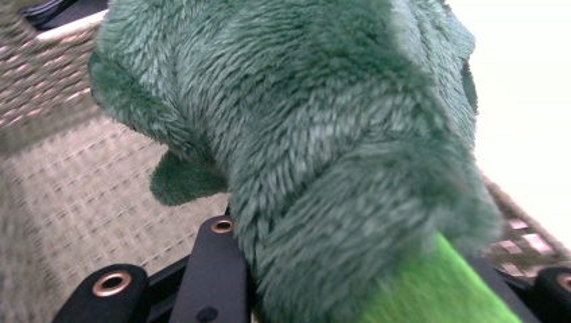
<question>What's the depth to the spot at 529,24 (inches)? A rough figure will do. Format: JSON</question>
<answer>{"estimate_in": 15}</answer>
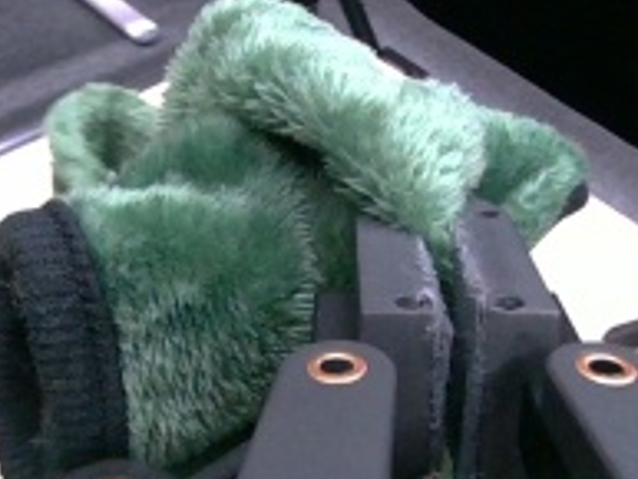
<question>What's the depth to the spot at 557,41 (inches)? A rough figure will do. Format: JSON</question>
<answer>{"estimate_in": 51}</answer>
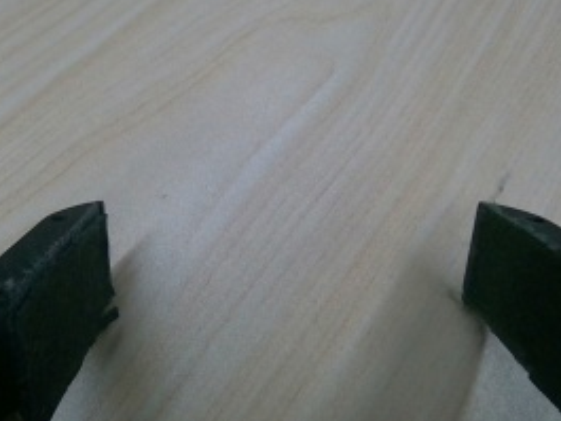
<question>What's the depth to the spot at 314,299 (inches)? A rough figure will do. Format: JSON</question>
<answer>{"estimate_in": 4}</answer>
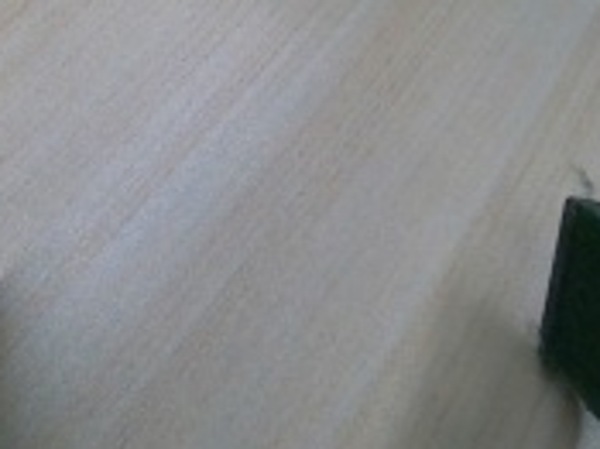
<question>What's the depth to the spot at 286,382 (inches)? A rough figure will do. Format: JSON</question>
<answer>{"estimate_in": 4}</answer>
